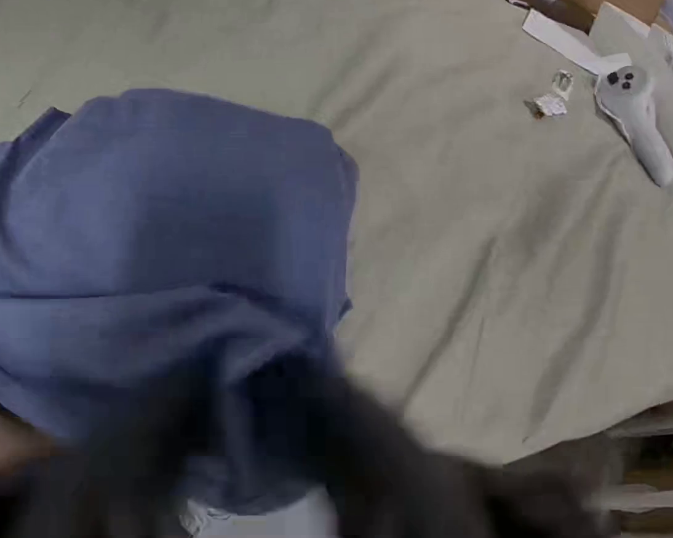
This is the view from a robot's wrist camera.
Judging by eye, pixel (413, 318) is 6.0 inches from the camera.
Judging by eye, pixel (34, 80) is 7.4 inches from the camera.
Judging by eye, pixel (244, 121) is 7.4 inches from the camera.
Judging by eye, pixel (394, 52) is 9.4 inches from the camera.
